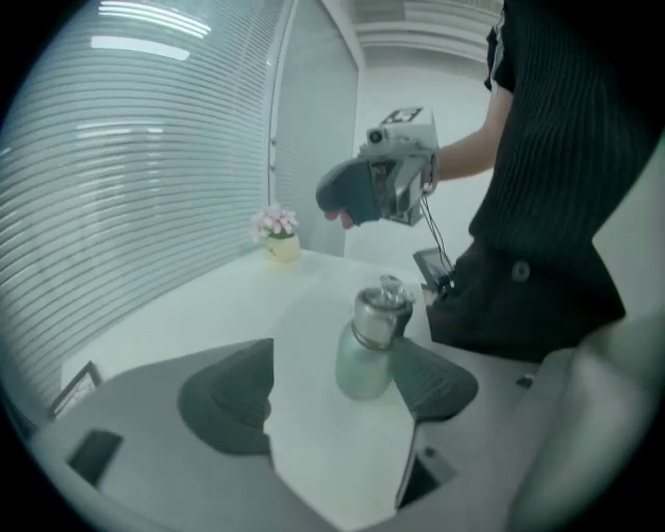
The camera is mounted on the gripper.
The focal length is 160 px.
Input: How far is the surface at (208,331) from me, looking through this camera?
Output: 22.8 centimetres.
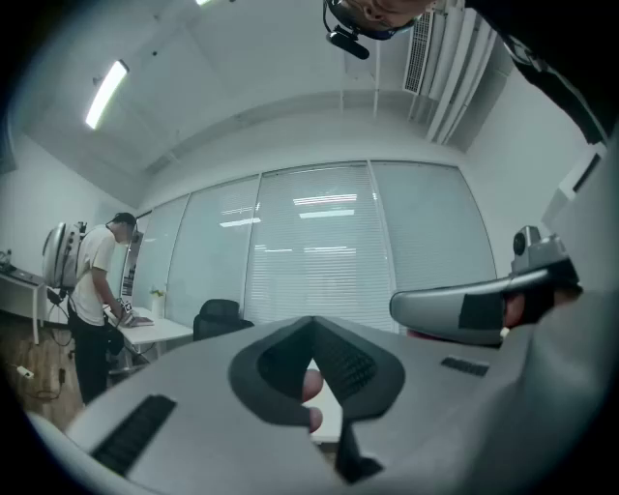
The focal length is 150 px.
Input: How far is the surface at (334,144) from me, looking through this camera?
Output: 128.8 centimetres.
